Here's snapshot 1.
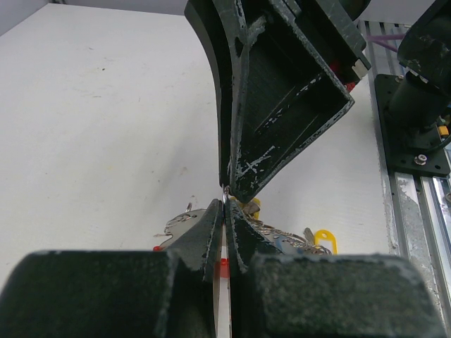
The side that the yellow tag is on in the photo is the right.
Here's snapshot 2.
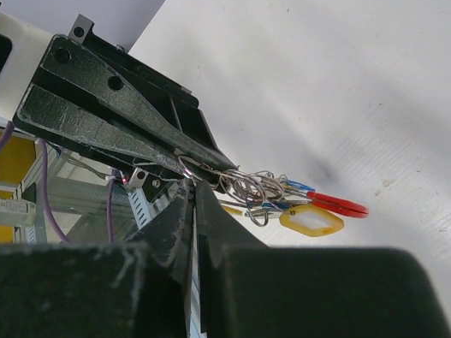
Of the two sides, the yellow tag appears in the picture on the right.
